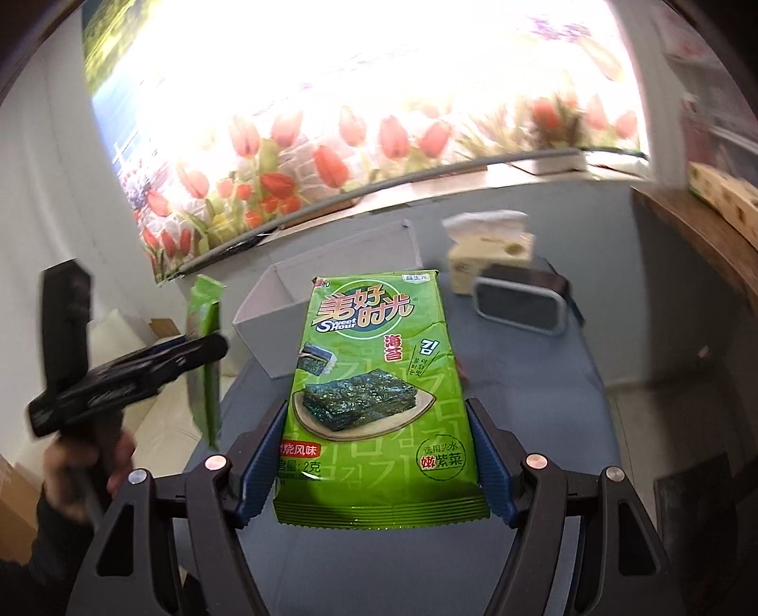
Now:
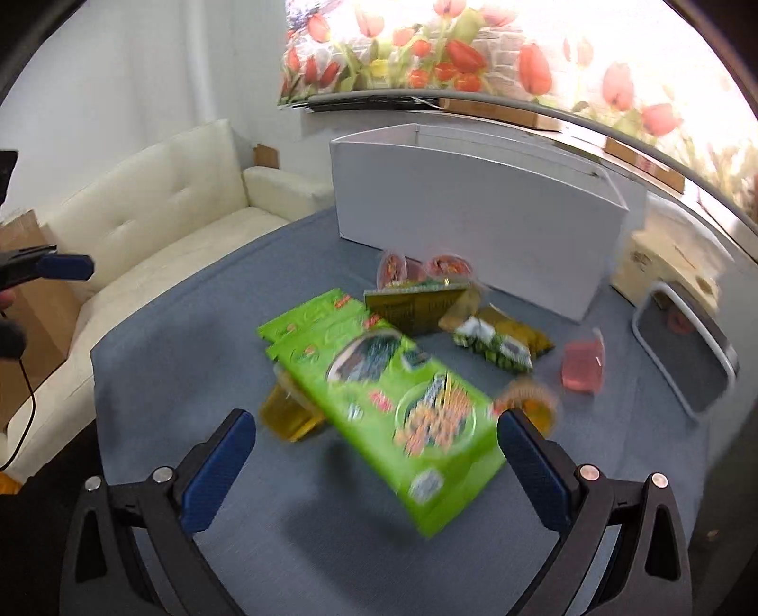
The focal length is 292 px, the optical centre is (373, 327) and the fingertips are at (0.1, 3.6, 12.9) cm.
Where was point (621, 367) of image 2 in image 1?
[480, 345]
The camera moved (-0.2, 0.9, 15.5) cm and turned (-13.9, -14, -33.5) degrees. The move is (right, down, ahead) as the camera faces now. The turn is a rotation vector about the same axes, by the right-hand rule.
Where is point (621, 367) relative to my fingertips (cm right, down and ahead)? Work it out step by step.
Same point in image 1: (480, 345)
Lens distortion: too large to triangulate
Depth by eye ≈ 18.2 cm
Right of the camera ≈ 21.3 cm
Down from the camera ≈ 3.5 cm
Offset = (right, down, depth) − fingertips = (21.3, 3.5, 18.2) − (0.1, 3.6, 12.9) = (21.2, -0.1, 5.3) cm
If I closed now, would that point be between the fingertips? no
